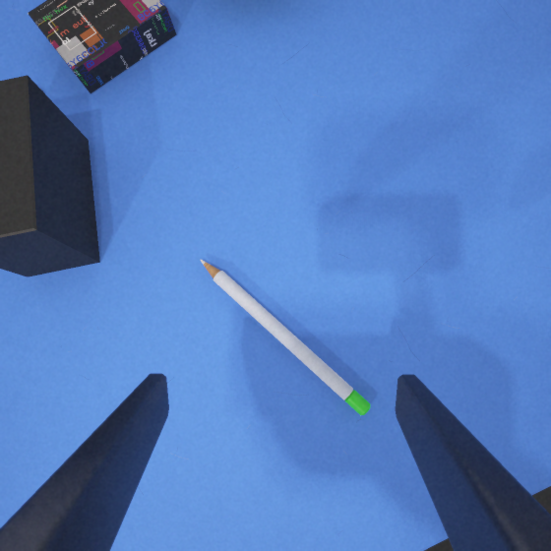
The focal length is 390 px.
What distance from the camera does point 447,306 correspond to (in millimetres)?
214

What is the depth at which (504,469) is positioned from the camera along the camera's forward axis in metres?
0.076

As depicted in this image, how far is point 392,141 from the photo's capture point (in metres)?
0.238

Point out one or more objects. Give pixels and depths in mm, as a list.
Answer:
- pen (289, 340): 207 mm
- block (43, 185): 186 mm
- box (103, 34): 239 mm

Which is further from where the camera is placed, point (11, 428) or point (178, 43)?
point (178, 43)

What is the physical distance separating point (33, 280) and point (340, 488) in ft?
0.686

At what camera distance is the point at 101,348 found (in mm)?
219

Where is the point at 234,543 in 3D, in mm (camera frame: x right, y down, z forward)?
(-21, 135, 194)

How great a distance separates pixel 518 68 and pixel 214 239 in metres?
0.220

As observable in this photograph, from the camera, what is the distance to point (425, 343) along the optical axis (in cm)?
21.0

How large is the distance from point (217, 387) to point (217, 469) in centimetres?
4.2

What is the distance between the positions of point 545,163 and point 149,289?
246mm

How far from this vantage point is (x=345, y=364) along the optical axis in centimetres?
21.0

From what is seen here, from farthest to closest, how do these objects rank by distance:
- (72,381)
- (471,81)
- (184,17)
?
(184,17), (471,81), (72,381)

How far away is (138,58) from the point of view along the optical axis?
10.13 inches

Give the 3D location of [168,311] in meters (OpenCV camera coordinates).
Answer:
(-0.061, 0.021, 0.221)

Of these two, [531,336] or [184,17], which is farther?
[184,17]

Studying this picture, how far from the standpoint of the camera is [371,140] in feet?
0.782
